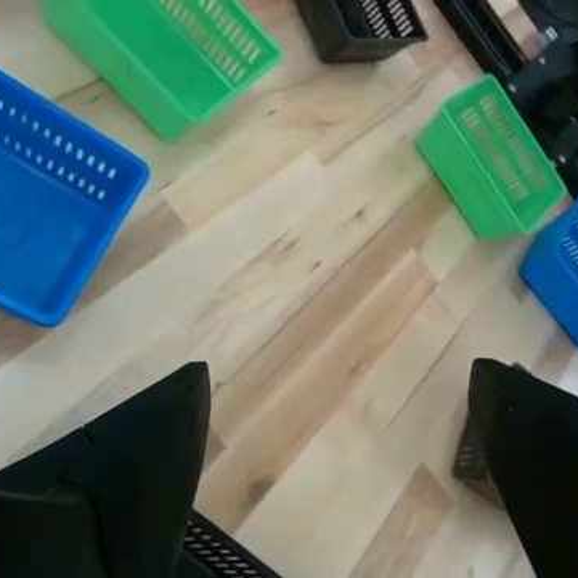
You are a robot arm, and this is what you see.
Looking at this wrist camera image, in which direction, left or right, would the black basket at pixel [214, 545] have to be shifted to sit in line with the gripper?
=> Right.
fingertips past the black basket at pixel [214, 545] after moving the gripper 7 centimetres forward?
=> Nope.
